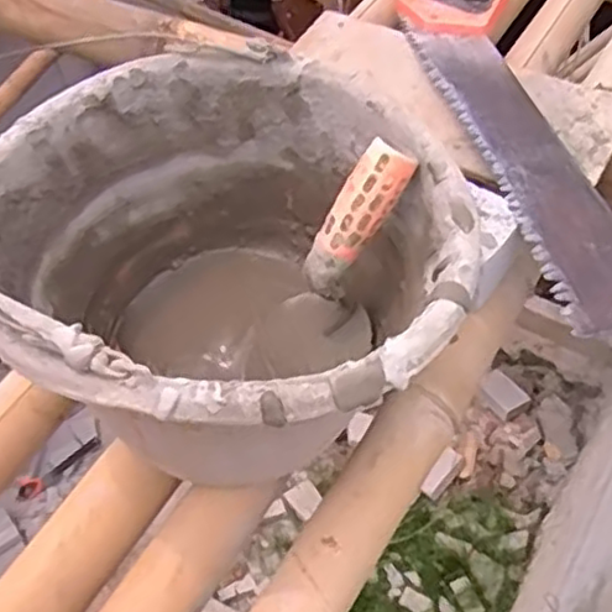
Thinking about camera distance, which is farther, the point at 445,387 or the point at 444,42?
the point at 444,42

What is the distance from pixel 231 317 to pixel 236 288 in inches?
0.90

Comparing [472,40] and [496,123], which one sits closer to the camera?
[496,123]

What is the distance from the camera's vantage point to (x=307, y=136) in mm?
523

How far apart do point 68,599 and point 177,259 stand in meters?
0.251

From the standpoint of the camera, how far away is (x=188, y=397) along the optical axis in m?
0.364

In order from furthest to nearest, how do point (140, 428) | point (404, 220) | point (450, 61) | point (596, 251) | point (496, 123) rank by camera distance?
point (450, 61) → point (496, 123) → point (596, 251) → point (404, 220) → point (140, 428)

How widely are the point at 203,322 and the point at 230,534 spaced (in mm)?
152

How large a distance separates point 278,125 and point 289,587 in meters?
0.297

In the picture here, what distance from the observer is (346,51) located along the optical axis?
0.780 metres

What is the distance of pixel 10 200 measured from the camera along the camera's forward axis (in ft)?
1.525

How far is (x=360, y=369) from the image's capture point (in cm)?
37.5

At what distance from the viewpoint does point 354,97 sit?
489mm

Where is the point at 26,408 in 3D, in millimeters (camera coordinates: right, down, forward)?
(-211, 78, 593)

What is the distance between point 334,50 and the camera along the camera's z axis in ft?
2.561

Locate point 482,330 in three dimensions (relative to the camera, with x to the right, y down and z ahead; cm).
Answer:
(13.4, 1.8, 60.8)

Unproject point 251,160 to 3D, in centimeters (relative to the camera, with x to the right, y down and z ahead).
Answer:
(-3.9, -10.3, 55.4)

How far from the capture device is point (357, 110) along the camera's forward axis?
0.491 meters

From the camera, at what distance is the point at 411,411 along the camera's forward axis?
55.9cm

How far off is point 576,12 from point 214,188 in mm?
498

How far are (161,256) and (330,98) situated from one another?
18.8 cm

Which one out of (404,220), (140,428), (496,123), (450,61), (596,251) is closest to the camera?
(140,428)
